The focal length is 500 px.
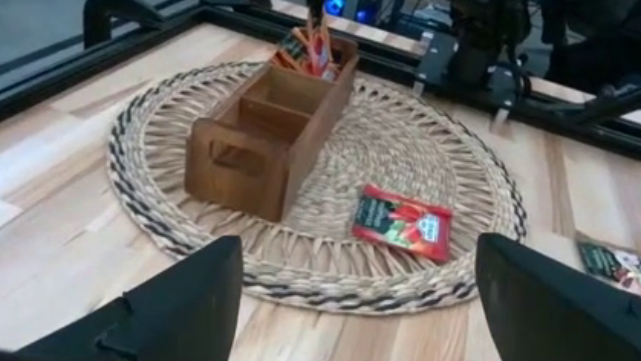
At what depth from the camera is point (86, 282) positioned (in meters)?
0.303

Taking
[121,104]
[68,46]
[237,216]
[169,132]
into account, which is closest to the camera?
[237,216]

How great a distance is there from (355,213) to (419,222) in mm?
51

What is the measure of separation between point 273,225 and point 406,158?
0.576ft

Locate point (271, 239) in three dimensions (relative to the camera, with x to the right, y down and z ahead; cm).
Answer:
(-3.5, 4.2, 35.7)

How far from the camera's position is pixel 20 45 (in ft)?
7.624

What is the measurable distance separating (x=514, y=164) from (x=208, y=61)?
0.366m

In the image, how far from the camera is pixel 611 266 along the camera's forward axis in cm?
40.9

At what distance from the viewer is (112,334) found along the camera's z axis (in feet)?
0.210

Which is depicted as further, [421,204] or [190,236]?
[421,204]

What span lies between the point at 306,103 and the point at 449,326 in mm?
244

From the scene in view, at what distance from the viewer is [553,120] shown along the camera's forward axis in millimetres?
608

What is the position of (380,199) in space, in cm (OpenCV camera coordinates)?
(5.0, 1.6, 41.4)

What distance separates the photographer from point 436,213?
0.415 metres

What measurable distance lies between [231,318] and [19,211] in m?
0.305

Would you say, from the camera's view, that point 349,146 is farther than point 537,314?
Yes

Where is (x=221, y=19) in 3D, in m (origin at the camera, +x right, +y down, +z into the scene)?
(-0.138, -0.224, 0.682)

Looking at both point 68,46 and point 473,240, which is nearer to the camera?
point 473,240

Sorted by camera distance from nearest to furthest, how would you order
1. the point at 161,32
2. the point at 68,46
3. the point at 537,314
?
the point at 537,314 < the point at 161,32 < the point at 68,46

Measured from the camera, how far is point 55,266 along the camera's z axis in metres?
0.307

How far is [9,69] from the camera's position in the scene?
212.2 cm

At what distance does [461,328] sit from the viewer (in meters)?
0.331

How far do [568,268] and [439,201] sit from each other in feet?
1.167
